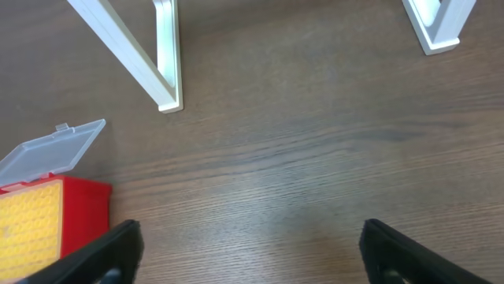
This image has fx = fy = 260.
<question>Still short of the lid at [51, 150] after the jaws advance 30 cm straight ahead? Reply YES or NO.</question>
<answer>NO</answer>
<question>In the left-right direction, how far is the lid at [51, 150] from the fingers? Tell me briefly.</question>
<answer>About 25.3 cm to the left, I think.</answer>
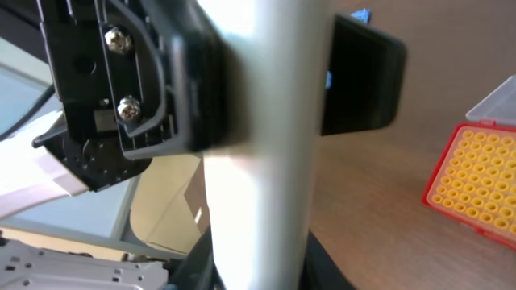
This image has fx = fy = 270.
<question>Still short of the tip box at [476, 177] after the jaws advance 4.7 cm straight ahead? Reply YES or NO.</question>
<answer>YES</answer>
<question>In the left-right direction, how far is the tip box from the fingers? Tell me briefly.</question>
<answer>About 18.3 cm to the right, I think.</answer>
